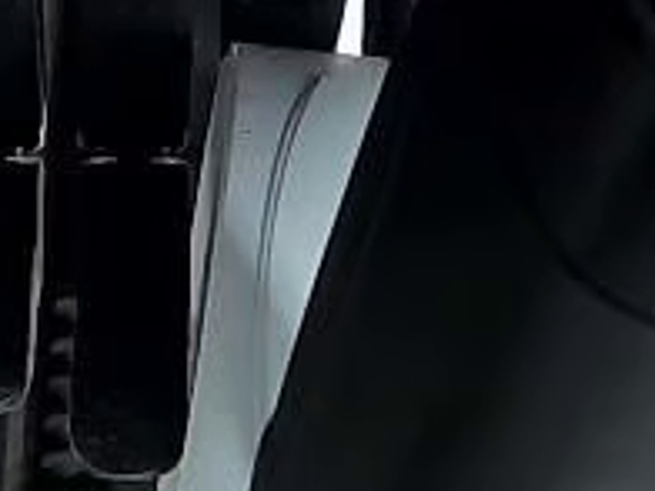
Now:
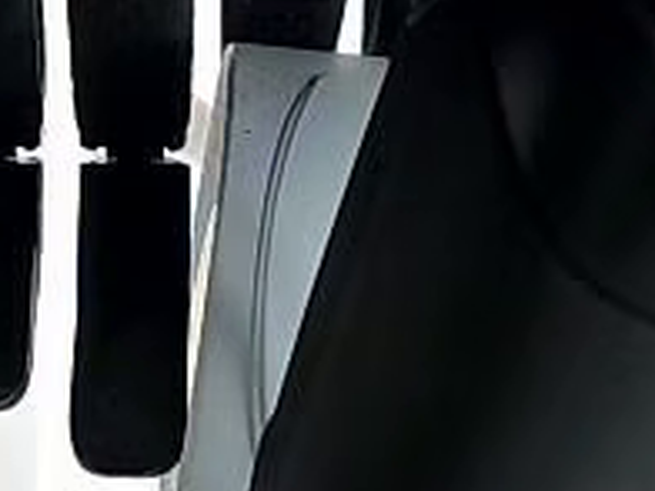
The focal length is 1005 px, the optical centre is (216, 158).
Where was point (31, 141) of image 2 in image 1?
on the gripper
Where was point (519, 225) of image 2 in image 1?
on the gripper
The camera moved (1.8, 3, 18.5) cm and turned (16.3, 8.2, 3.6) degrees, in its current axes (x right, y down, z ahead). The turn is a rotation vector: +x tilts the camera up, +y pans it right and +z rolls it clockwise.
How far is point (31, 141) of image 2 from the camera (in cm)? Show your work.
Same point in image 1: it moves with the camera, so can't triangulate
Depth: about 14.4 cm
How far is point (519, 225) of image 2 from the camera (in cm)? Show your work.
Same point in image 1: it moves with the camera, so can't triangulate
Depth: about 6.2 cm
